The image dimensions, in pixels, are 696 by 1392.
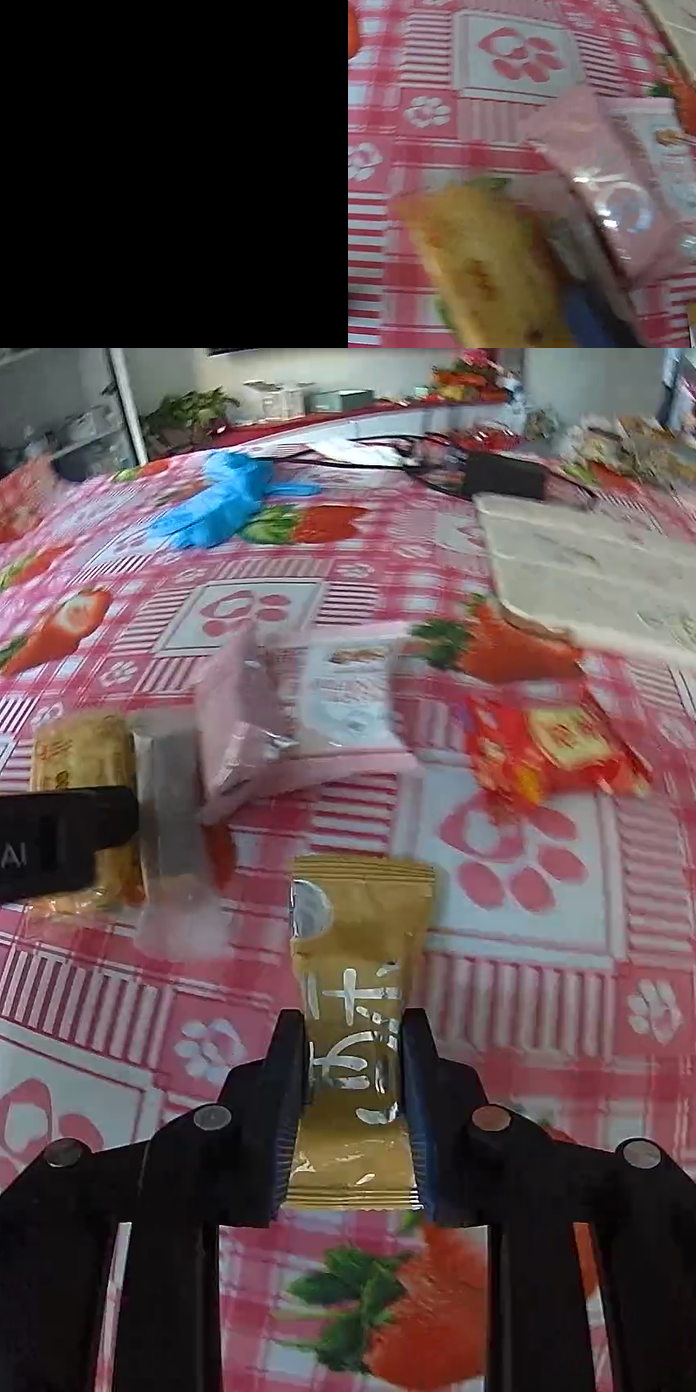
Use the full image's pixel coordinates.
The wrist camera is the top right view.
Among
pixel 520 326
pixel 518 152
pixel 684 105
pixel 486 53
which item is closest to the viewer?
pixel 520 326

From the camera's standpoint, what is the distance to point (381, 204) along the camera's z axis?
0.408 feet

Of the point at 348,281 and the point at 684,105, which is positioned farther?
the point at 684,105

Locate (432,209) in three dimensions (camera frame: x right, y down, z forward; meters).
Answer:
(-0.031, 0.012, 0.116)

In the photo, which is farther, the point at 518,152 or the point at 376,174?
the point at 518,152

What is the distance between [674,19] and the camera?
9.66 inches

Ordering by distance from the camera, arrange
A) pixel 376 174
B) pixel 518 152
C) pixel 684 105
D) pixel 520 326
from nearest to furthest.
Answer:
pixel 520 326, pixel 376 174, pixel 518 152, pixel 684 105

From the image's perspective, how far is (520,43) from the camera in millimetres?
188

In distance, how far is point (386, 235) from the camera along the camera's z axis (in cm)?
12.0

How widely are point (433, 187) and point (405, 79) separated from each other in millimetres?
59

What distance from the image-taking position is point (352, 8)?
169 millimetres

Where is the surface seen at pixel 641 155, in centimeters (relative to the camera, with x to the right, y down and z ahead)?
(5.5, -0.9, 15.1)

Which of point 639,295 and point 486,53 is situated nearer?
point 639,295

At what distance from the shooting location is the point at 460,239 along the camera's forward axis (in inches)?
4.46

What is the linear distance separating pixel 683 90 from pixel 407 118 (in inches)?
7.22

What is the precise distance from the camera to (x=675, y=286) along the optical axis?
14.6 cm

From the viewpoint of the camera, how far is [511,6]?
0.20m

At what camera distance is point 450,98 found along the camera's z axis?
0.513 feet

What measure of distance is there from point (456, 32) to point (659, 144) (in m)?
0.12

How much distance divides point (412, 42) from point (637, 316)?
0.568 ft

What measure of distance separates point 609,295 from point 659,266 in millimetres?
25

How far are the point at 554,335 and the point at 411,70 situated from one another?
0.14m

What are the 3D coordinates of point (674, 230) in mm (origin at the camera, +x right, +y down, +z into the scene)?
(62, 21, 126)
